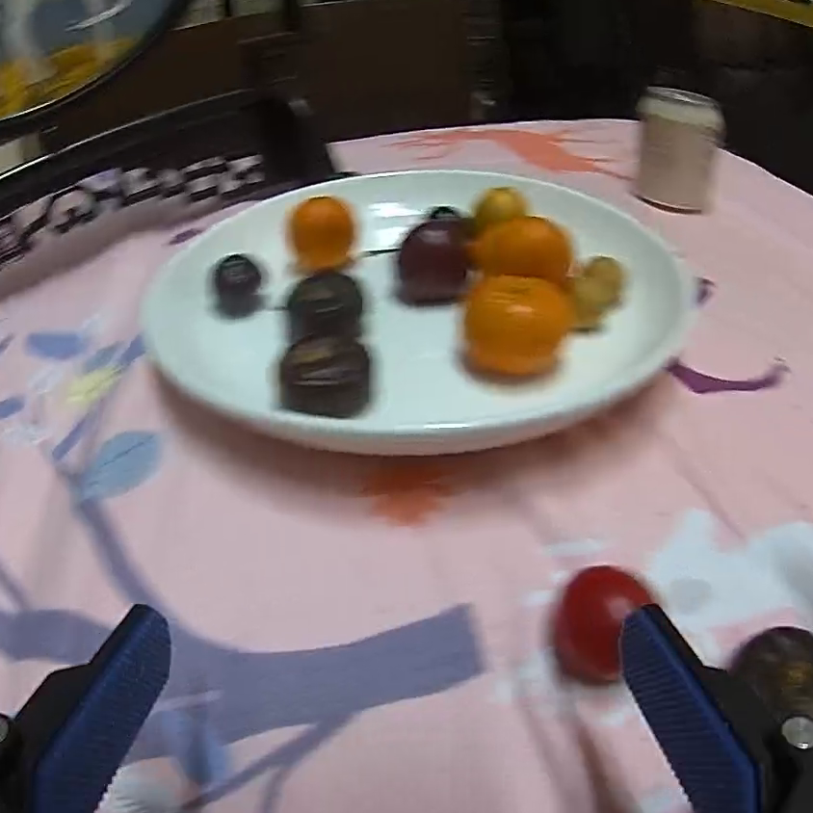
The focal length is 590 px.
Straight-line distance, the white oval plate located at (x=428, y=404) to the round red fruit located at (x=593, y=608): 113 mm.
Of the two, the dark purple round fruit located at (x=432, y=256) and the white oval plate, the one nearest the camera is the white oval plate.
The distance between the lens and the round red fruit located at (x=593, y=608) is 142 mm.
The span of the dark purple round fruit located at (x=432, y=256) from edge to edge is 34 mm.
